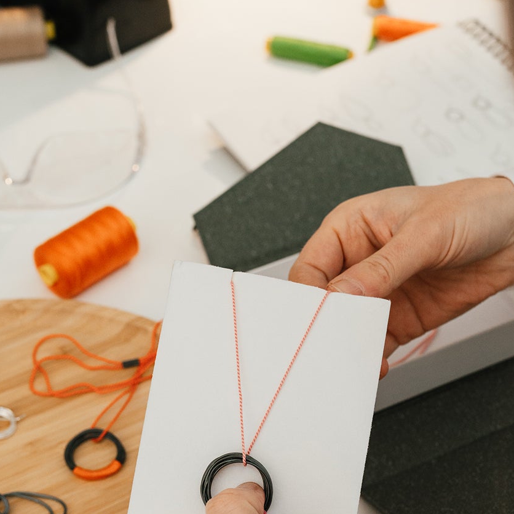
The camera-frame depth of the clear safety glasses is 82.6 centimetres.
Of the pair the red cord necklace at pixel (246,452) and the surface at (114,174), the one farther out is the surface at (114,174).
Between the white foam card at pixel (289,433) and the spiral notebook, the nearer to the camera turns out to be the white foam card.
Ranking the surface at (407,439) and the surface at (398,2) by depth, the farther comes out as the surface at (398,2).
